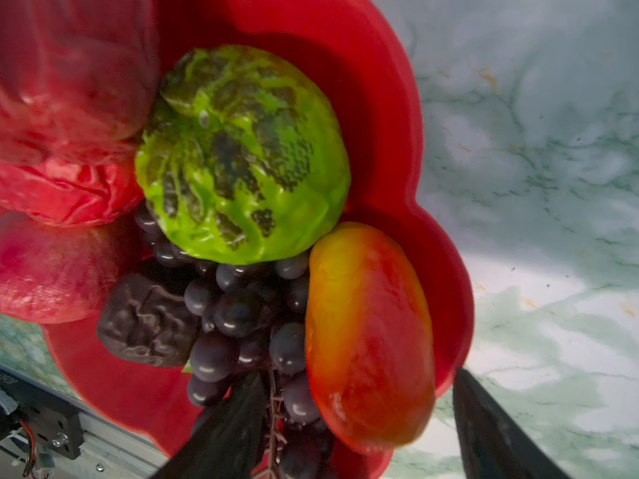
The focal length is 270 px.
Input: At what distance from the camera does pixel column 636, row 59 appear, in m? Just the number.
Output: 0.08
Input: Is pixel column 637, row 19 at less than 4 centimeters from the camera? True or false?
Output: False
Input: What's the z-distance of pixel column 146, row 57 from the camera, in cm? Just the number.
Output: 8
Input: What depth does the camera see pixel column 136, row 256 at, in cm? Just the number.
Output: 17
